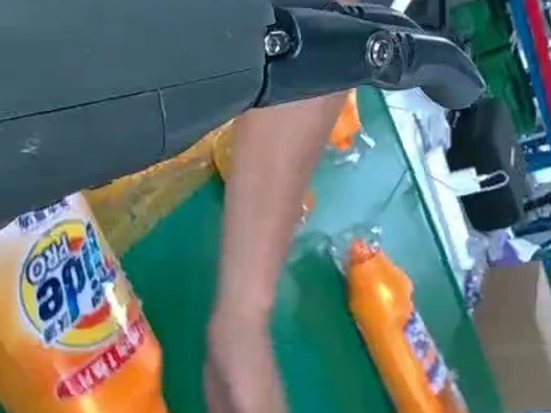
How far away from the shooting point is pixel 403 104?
92.7 centimetres

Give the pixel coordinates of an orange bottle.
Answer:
(74,350)

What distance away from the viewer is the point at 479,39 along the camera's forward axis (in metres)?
2.262

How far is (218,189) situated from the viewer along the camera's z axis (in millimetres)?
508

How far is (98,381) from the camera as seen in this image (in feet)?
0.990

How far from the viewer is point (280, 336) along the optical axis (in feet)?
1.740

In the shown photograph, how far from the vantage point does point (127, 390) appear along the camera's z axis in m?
0.312

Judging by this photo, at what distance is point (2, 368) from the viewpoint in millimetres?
282

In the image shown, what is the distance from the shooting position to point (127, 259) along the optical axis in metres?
0.410
